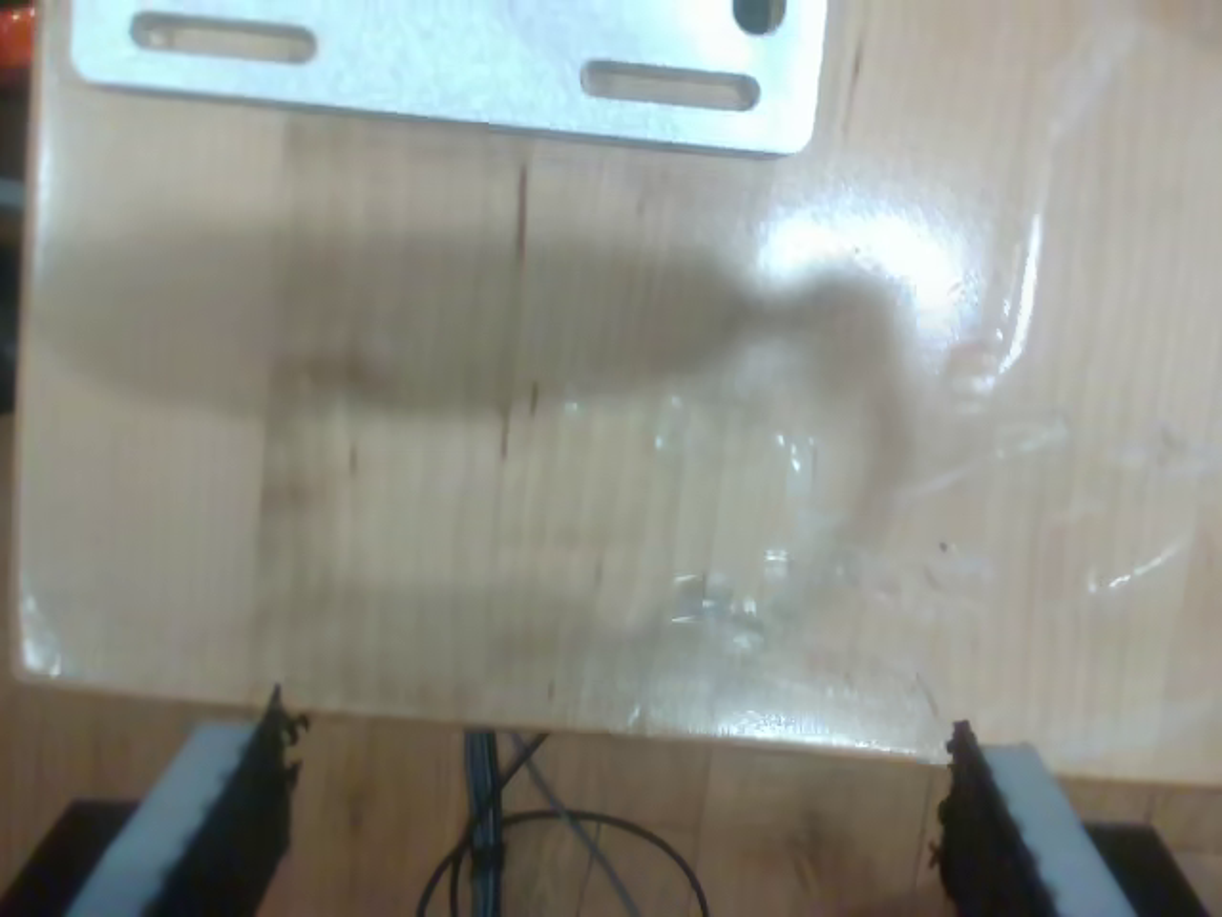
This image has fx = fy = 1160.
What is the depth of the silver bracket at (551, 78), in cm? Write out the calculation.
Physical size ≈ 13.0 cm
Endpoints: (79, 78), (820, 78)
Apparent size = 820 − 79 = 741 px
Depth = focal length × physical size / apparent size = 1160 × 13.0 / 741 = 20.4 cm
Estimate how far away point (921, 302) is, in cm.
22.3
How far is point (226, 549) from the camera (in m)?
0.222
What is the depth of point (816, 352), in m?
0.223
